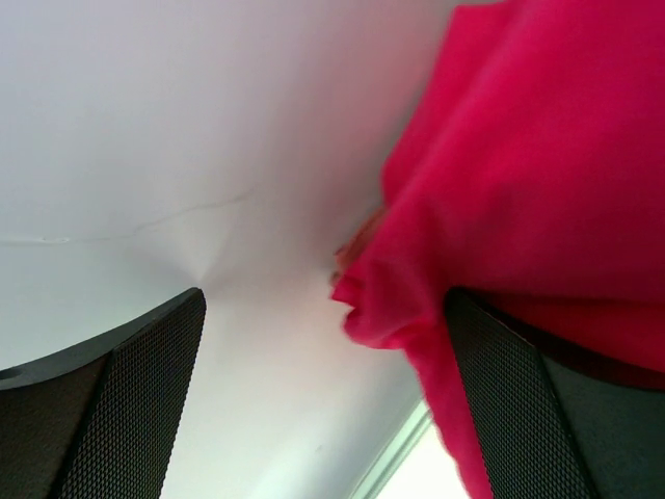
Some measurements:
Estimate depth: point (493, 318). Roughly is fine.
0.11 m

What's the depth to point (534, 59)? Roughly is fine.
0.10 m

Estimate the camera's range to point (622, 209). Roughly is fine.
0.09 m

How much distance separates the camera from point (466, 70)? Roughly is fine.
0.14 m

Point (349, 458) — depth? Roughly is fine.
0.33 m

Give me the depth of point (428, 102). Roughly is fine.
0.15 m

